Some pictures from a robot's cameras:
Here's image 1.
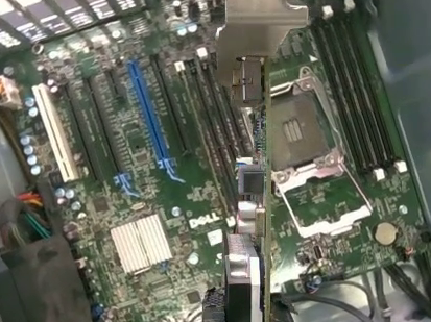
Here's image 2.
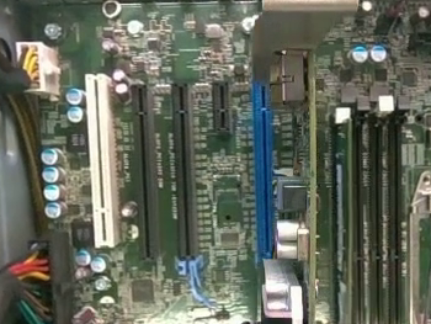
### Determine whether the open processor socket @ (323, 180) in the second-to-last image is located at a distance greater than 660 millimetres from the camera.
no

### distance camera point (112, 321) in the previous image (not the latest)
About 360 millimetres from the camera.

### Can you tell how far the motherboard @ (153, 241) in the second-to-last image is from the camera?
Estimated at 358 millimetres.

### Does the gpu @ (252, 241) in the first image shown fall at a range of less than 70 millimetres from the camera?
no

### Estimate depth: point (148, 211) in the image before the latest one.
It's roughly 368 millimetres from the lens.

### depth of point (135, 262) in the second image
About 262 millimetres from the camera.

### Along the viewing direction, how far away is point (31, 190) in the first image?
Looks like 346 millimetres.

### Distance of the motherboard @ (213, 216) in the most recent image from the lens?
Somewhere near 260 millimetres.

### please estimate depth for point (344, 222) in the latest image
Close to 253 millimetres.

